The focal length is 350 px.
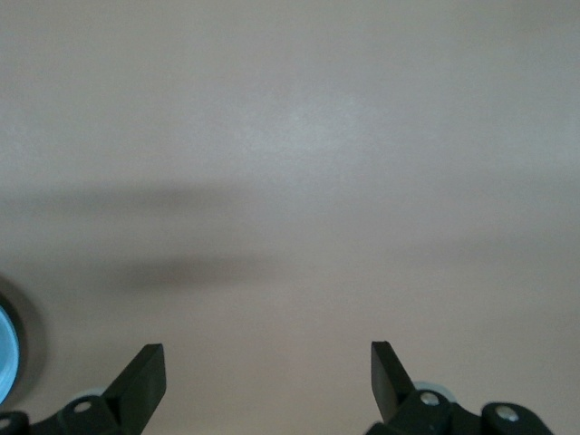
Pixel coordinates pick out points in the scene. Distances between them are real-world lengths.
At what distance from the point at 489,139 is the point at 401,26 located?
18.3 centimetres

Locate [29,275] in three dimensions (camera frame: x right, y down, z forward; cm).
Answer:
(-30.5, 6.6, 40.4)

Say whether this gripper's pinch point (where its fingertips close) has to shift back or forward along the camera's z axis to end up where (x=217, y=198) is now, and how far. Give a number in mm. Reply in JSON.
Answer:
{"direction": "forward", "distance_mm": 255}

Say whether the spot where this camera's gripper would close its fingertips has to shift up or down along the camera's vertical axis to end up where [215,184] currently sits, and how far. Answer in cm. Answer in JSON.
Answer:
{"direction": "up", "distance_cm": 10.1}

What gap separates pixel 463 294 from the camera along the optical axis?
0.48 m

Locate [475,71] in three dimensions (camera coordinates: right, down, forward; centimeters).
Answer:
(23.1, -18.7, 43.8)

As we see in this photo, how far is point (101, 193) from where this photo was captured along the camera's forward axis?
1.315ft

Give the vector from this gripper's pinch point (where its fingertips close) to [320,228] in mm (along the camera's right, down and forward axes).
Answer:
(46, -47, 278)

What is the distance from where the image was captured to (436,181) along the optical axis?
454mm

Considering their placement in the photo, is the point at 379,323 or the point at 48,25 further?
the point at 379,323

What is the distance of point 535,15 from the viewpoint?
43.8 cm

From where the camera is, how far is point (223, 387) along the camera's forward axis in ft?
1.50

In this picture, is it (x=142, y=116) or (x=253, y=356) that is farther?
(x=253, y=356)

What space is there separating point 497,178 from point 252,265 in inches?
13.49

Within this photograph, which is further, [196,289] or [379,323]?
[379,323]

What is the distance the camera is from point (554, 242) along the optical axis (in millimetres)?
492

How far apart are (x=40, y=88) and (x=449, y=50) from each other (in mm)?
475

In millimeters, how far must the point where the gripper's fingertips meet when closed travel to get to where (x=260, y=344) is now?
310

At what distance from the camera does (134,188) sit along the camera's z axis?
40.5 cm

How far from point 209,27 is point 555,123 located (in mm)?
459

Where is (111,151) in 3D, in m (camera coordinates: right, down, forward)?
(-0.205, -0.076, 0.395)

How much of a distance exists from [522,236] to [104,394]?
53.2 centimetres

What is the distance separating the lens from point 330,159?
431 mm

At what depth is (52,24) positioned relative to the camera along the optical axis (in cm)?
36.8

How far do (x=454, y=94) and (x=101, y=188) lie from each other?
442 mm
